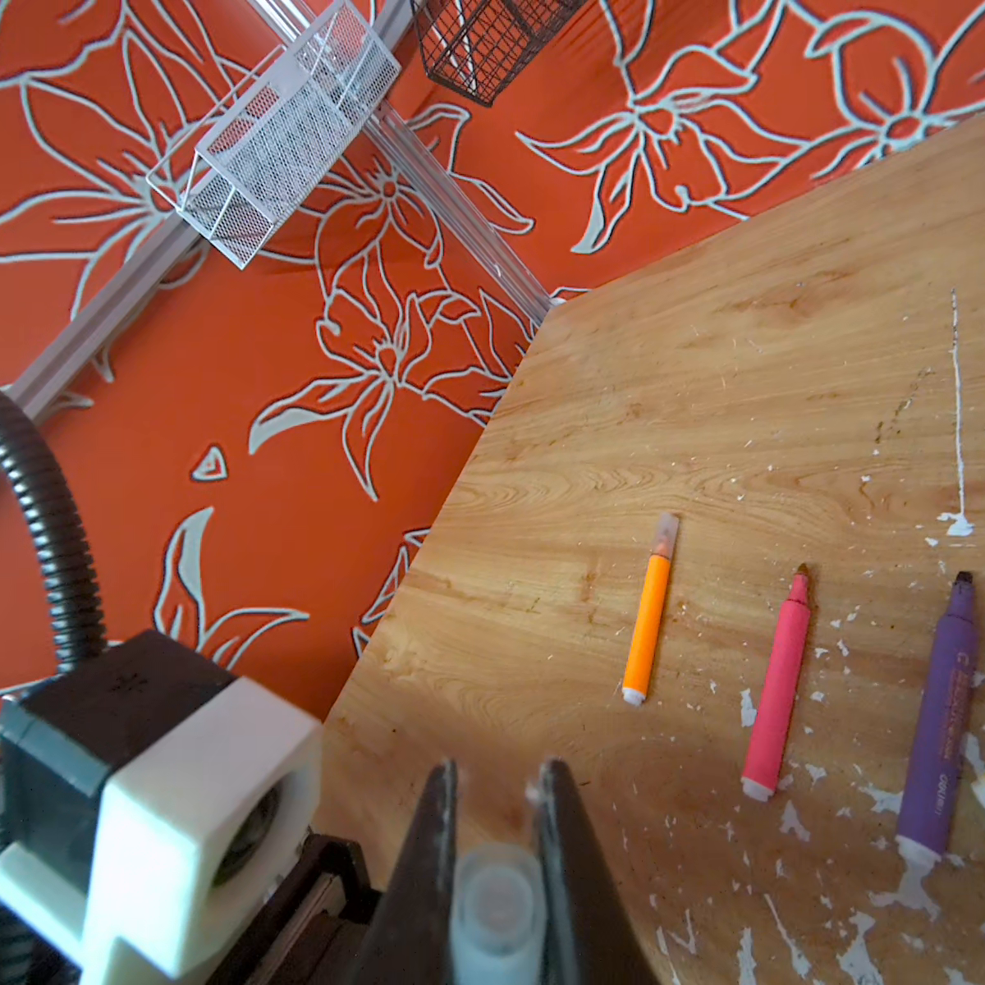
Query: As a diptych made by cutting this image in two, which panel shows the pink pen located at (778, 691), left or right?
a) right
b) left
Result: a) right
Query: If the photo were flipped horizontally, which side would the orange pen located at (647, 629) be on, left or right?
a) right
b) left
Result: b) left
